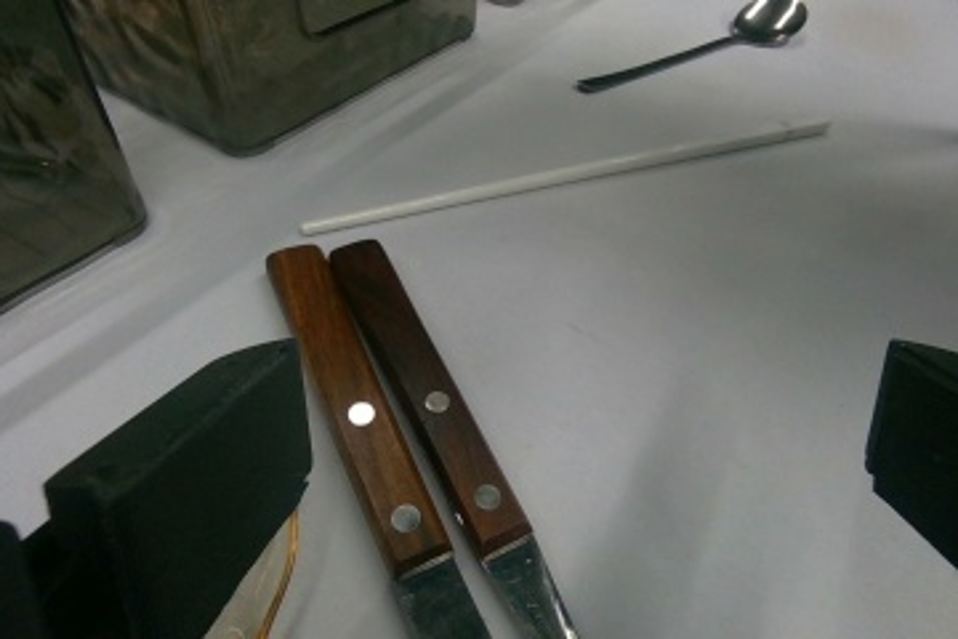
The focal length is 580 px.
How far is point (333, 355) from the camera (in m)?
0.14
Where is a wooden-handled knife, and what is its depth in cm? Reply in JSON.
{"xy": [482, 499], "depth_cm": 12.7}
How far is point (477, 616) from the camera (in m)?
0.11
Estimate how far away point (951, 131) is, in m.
0.30
